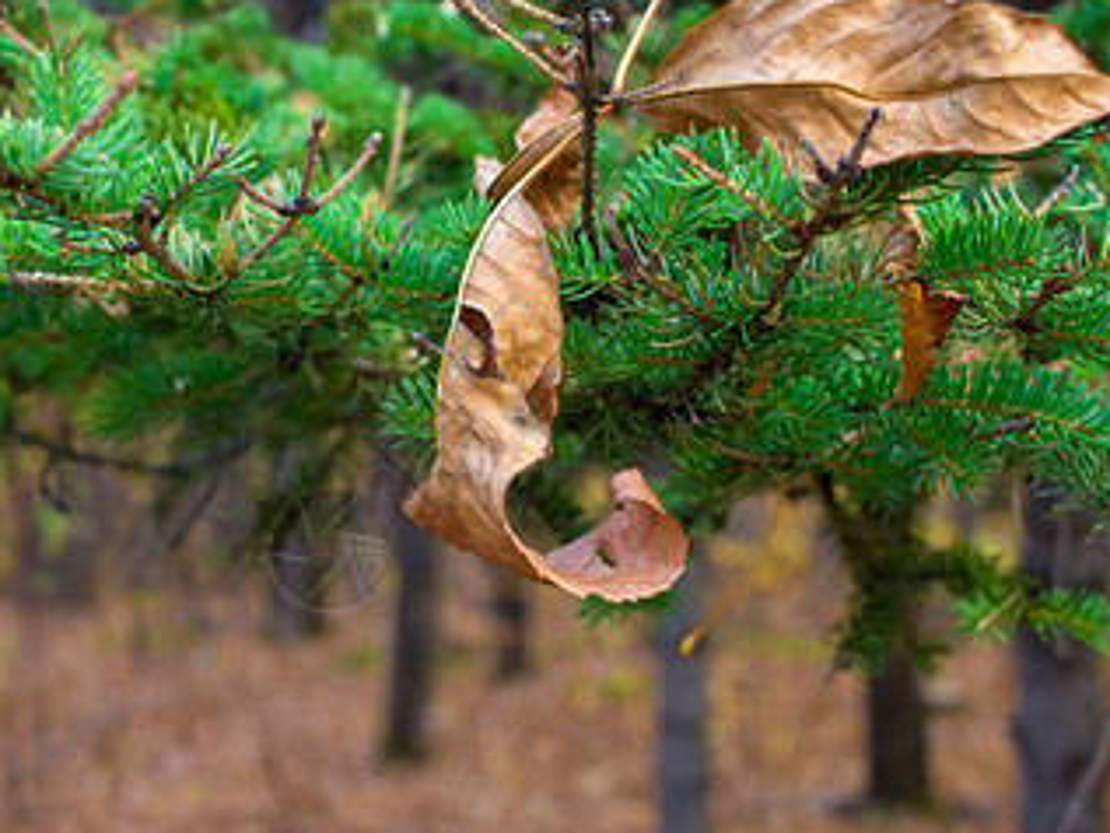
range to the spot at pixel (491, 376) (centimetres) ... 41.9
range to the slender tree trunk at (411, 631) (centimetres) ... 353.0
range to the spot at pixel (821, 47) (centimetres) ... 44.7
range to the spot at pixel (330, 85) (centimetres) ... 82.3
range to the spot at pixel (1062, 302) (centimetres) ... 47.0
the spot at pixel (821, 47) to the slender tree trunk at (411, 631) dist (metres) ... 3.171
